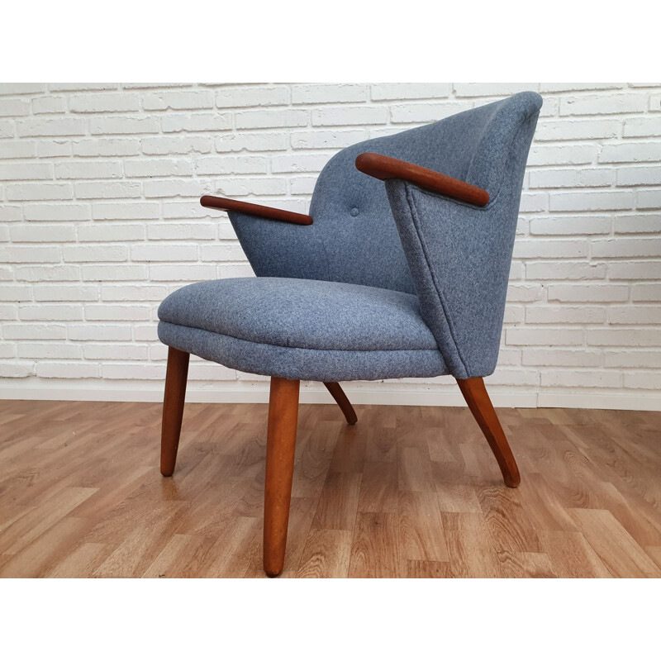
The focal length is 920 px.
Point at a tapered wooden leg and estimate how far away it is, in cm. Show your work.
Pixel: (278, 471)
Endpoints: (272, 575), (285, 378)
Apparent size = sqrt((285 - 272)**2 + (575 - 378)**2) = 197 px
Physical size ~ 34.2 cm
Depth = focal length * physical size / apparent size = 920 * 34.2 / 197 = 159.7 cm
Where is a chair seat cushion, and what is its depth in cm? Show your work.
Pixel: (302, 330)
Endpoints: (159, 315), (436, 344)
Apparent size = sqrt((436 - 159)**2 + (344 - 315)**2) = 279 px
Physical size ~ 50.3 cm
Depth = focal length * physical size / apparent size = 920 * 50.3 / 279 = 165.9 cm
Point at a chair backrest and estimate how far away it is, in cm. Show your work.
Pixel: (424, 146)
Endpoints: (321, 252), (538, 95)
Apparent size = sqrt((538 - 321)**2 + (252 - 95)**2) = 268 px
Physical size ~ 63.0 cm
Depth = focal length * physical size / apparent size = 920 * 63.0 / 268 = 216.3 cm
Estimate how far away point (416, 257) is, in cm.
170.0
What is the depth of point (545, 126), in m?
2.616
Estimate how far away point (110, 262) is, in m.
2.869
